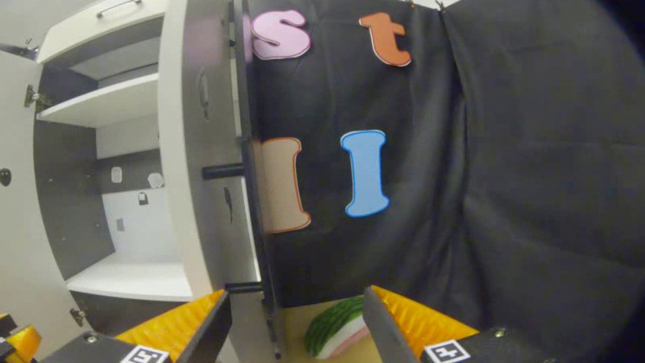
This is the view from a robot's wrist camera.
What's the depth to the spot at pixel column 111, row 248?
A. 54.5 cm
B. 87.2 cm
A

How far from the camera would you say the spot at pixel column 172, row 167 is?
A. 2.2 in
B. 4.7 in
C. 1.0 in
B

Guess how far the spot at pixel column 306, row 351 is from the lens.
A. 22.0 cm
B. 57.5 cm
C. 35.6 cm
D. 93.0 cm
B

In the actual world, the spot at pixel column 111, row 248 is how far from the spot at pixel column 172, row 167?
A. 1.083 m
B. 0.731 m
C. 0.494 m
B

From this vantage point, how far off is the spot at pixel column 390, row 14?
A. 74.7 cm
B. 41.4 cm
A

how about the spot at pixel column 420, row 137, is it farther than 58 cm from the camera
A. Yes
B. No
A

